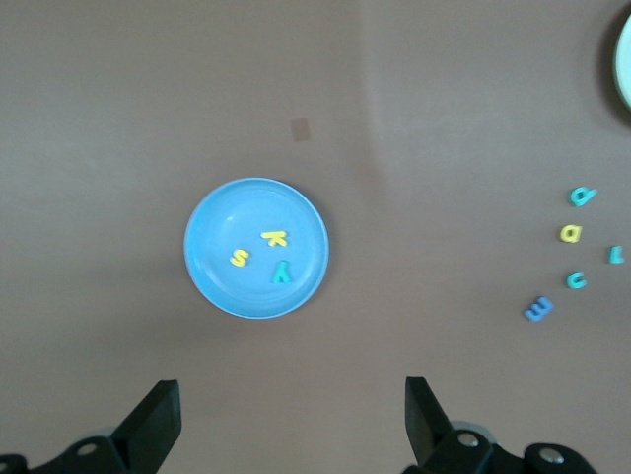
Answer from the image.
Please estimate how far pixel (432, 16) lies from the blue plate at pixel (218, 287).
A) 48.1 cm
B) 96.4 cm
A
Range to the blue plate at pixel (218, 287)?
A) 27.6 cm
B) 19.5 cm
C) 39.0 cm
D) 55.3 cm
D
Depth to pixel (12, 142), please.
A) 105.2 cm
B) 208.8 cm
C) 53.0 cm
C
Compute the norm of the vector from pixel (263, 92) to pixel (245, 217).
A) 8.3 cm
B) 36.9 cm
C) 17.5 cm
C
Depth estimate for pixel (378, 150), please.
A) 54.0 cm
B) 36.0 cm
A
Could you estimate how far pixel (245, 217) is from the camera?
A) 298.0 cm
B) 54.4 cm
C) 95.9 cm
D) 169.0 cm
B
